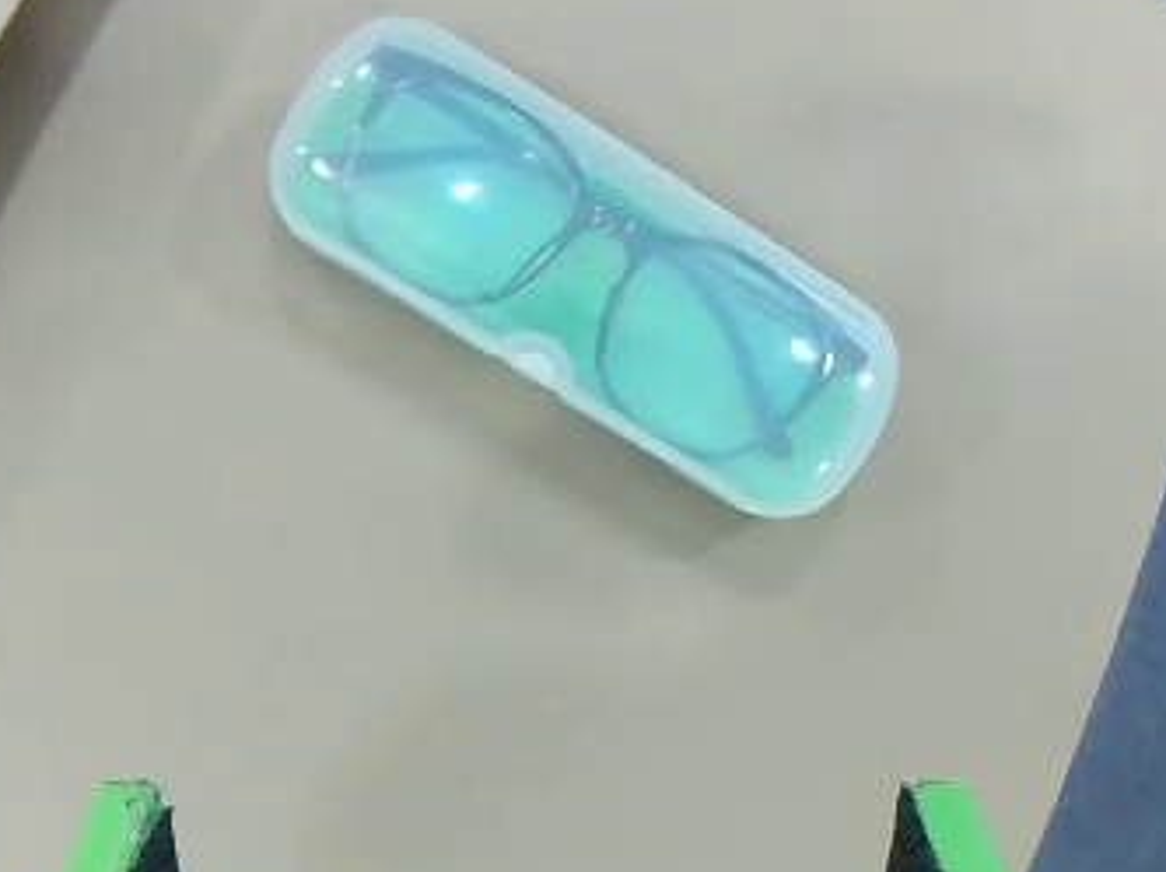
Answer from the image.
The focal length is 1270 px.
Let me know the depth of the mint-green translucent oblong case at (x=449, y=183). 28.9 centimetres
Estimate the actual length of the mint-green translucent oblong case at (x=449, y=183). 16.1 centimetres
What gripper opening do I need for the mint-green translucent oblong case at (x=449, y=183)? 6.0 centimetres
